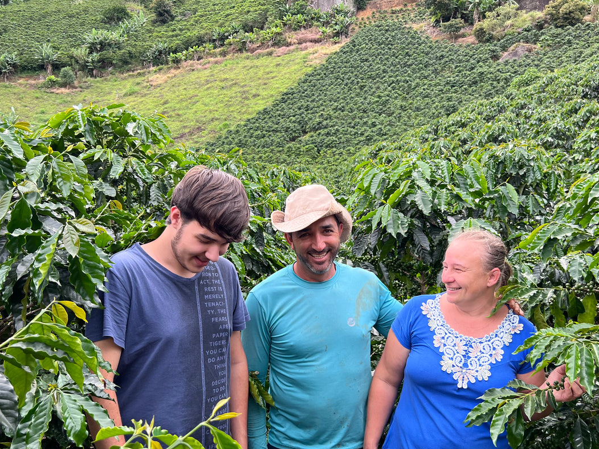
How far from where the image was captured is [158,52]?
37.5m

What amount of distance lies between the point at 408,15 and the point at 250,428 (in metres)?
35.2

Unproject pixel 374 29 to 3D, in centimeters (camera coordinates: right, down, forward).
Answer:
(462, -1200, 3179)

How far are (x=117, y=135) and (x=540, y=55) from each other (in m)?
22.5

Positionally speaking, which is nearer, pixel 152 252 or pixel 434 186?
pixel 152 252

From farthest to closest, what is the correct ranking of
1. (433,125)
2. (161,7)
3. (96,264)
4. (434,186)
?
(161,7)
(433,125)
(434,186)
(96,264)

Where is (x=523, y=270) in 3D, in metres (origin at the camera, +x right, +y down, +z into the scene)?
(0.82, 0.17, 1.84)

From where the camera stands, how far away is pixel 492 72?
2183 cm

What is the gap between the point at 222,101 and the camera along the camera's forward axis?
28252mm

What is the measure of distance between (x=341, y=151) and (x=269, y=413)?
18869 mm

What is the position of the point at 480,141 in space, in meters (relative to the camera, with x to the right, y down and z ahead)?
(4.13, -1.88, 11.59)

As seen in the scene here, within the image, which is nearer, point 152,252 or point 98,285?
point 98,285

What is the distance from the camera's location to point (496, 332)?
1.62 meters

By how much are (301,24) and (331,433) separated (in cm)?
3751

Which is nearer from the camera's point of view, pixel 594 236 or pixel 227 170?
pixel 594 236

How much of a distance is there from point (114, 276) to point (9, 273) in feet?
0.84

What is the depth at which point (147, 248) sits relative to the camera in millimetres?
1603

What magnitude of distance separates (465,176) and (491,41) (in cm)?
2615

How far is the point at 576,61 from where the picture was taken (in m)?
18.9

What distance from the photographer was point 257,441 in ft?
5.76

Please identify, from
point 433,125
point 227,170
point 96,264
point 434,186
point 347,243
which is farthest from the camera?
point 433,125

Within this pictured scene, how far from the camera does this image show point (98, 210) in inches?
87.3

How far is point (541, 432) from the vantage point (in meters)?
1.68
